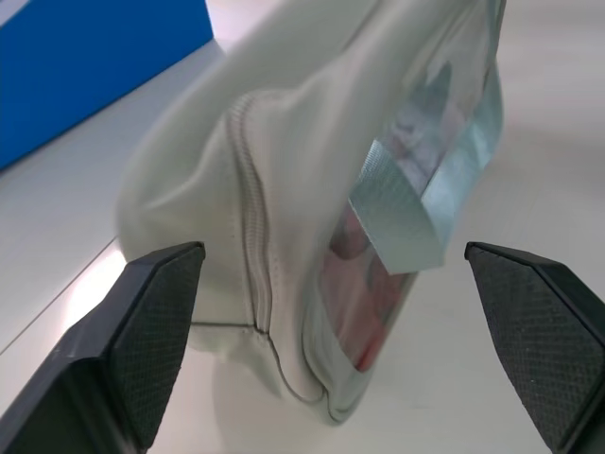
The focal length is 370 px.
[request] Tell me how far into the scene the spot at pixel (577, 290) sits, measured from the camera. Roughly is fine.
[reply] 7 cm.
[request] I need to know which of the spot at pixel (250, 99) and the spot at pixel (302, 342) is farther from the camera.
a: the spot at pixel (302, 342)
b: the spot at pixel (250, 99)
[reply] a: the spot at pixel (302, 342)
[request] Is the spot at pixel (129, 350) nearer the camera than the spot at pixel (201, 39), or is it the reverse?
a: the spot at pixel (201, 39)
b: the spot at pixel (129, 350)
[reply] b: the spot at pixel (129, 350)
